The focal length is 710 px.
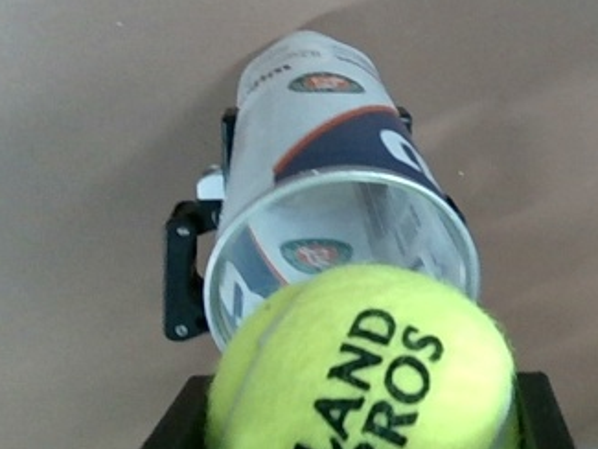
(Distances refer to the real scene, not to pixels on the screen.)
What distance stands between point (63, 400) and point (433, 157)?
0.277m

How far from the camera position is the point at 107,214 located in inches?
16.46

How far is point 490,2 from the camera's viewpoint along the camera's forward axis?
35.2 centimetres

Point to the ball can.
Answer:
(322, 195)

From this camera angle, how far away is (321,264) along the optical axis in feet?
0.678

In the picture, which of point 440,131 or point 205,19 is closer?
point 205,19

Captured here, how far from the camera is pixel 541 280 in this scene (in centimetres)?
43.7

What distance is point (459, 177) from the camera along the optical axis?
1.321ft

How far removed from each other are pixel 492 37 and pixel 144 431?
334 millimetres

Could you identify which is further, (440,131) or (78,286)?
(78,286)

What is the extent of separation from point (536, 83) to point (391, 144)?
199 mm

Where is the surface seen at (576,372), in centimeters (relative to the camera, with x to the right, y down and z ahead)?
(18.8, 10.1, 47.3)

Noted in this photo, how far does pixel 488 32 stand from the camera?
1.181 feet

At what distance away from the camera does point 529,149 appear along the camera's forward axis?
39.3 cm

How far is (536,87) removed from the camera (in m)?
0.374

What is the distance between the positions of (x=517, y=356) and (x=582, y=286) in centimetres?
6.5

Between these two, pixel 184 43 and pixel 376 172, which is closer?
pixel 376 172

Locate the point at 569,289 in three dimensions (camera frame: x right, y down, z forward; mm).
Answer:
(172, 42, 440)
